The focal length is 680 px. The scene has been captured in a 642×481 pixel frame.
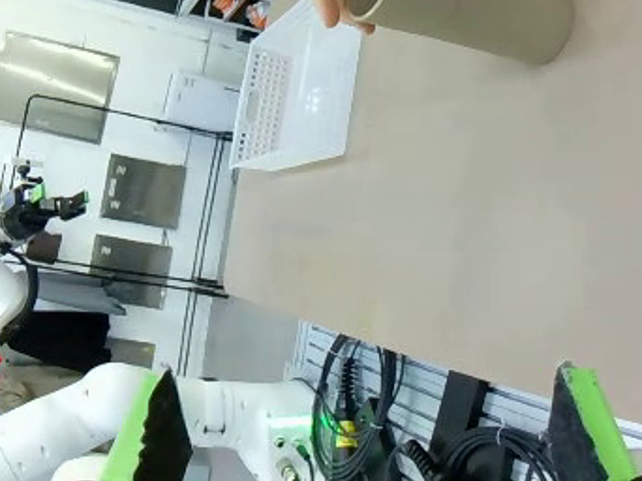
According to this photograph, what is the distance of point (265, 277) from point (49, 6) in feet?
12.53

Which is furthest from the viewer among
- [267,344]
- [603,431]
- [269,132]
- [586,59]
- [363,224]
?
[267,344]

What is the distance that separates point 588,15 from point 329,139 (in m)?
0.46

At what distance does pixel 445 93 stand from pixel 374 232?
175 millimetres

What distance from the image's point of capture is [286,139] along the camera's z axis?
105.2cm

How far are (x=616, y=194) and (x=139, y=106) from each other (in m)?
4.21

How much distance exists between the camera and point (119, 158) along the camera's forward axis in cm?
425.3

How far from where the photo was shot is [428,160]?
2.129ft

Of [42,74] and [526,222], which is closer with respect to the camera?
[526,222]

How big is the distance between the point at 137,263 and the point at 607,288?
414.1 centimetres

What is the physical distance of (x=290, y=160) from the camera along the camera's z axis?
0.93 meters

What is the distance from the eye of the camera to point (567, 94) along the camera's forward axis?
0.47m

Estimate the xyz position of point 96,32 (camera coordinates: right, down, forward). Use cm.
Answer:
(-149.7, -134.3, 419.5)

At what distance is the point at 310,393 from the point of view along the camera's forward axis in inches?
44.08

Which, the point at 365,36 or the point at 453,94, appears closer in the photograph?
the point at 453,94

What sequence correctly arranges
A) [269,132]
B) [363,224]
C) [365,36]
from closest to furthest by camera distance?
[363,224], [365,36], [269,132]

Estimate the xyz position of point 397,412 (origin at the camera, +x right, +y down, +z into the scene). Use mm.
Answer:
(100, 232, 894)

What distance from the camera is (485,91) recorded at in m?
0.58

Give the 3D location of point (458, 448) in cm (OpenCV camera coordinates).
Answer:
(15.2, 23.4, 73.1)

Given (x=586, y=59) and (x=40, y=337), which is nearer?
(x=586, y=59)

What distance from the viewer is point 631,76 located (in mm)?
416

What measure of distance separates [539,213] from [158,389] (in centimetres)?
41.1

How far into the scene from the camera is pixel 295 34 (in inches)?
40.09
